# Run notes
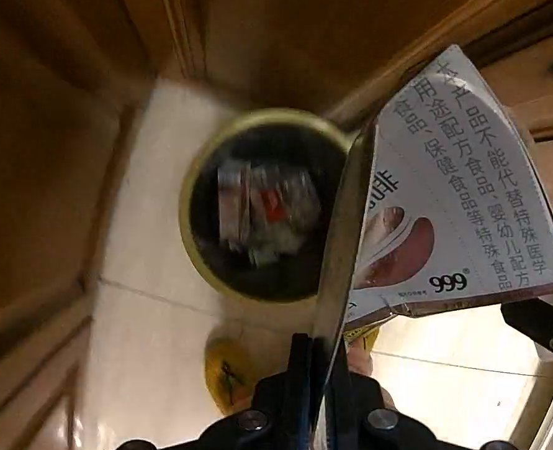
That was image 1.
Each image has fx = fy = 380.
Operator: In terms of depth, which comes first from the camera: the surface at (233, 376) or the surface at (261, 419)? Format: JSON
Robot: {"result": "surface at (261, 419)"}
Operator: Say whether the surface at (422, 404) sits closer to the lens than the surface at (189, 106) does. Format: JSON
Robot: {"result": false}
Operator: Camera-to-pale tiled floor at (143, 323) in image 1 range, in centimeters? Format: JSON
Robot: {"result_cm": 64.5}
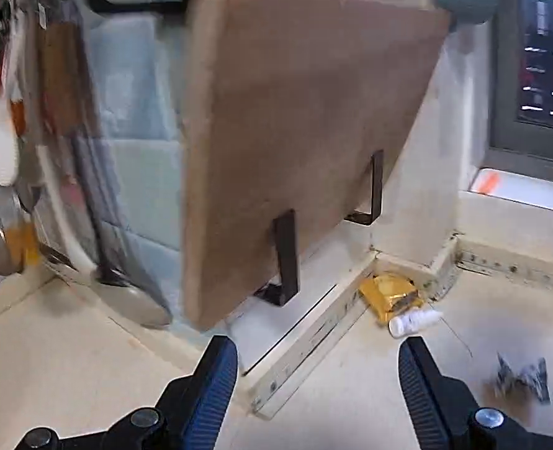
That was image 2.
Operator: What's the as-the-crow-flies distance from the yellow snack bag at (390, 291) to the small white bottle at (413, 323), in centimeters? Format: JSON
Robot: {"result_cm": 5.0}
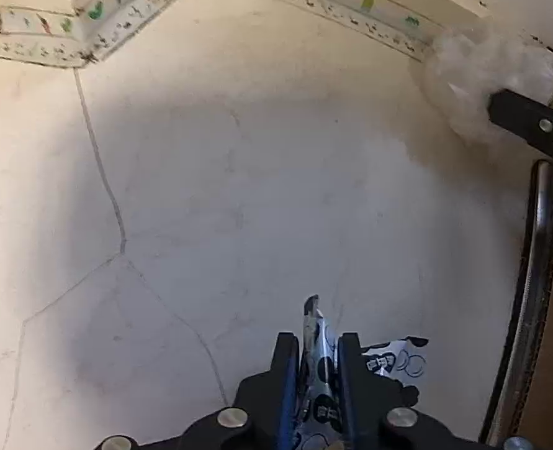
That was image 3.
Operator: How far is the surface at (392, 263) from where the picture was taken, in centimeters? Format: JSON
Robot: {"result_cm": 14.5}
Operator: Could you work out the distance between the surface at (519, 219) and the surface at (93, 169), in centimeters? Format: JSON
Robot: {"result_cm": 19.7}
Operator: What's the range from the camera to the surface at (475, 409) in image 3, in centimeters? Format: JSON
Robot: {"result_cm": 12.5}
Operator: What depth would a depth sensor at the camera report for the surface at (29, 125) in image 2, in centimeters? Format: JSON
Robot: {"result_cm": 33.4}
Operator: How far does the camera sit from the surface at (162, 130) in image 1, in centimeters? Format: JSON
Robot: {"result_cm": 63.2}
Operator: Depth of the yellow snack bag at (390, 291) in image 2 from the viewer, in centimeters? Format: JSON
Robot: {"result_cm": 45.3}
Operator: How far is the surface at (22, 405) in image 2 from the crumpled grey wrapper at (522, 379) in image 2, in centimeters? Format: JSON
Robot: {"result_cm": 61.9}
